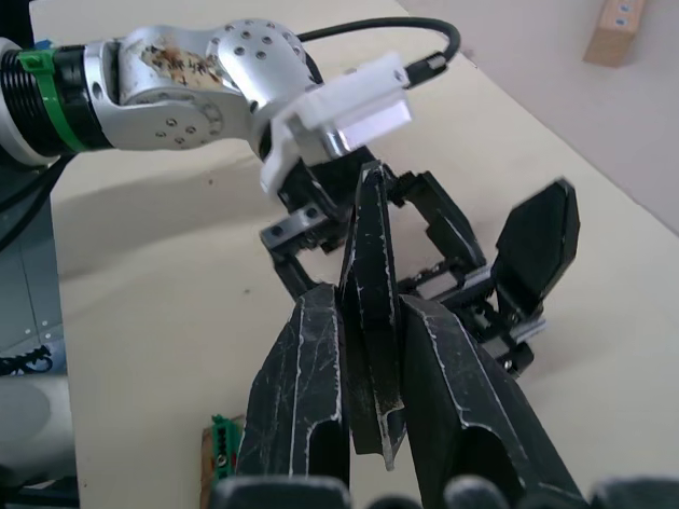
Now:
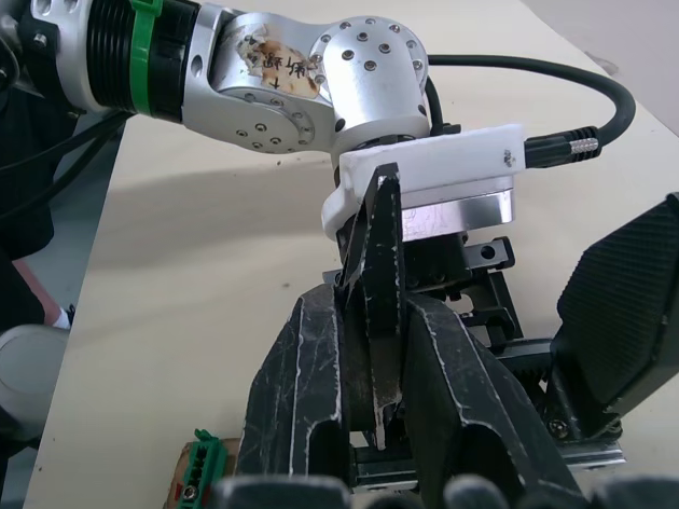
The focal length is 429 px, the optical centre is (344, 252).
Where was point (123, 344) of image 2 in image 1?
[125, 369]
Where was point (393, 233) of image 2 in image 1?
moved
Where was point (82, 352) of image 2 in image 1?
[90, 383]
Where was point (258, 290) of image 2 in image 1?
[228, 303]
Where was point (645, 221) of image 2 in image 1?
moved
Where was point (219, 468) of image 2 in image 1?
[237, 439]
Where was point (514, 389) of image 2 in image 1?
on the gripper
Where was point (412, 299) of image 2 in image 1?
on the gripper
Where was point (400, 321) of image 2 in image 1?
on the gripper
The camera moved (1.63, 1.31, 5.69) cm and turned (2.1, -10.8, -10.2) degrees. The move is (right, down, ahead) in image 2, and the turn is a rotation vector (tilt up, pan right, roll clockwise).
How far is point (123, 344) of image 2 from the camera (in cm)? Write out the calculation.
In image 1: (125, 369)
Lens distortion: small
Corrected for the turn = (125, 369) rotated by (-2.1, 10.8, 10.2) degrees = (200, 345)
Shift in x = 200 - 123 = 77 px
Pixels from centre = 200 - 344 = -144 px
Depth = (focal length · move right - pixels from centre · move ahead) / shift = (429 · 1.63 - (-144) · 5.69) / 77 = (699.27 - (-819.36)) / 77 = 1518.63 / 77 = 19.7 cm
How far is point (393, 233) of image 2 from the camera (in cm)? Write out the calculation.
In image 1: it moved, so can't triangulate
Depth ≈ 7.4 cm
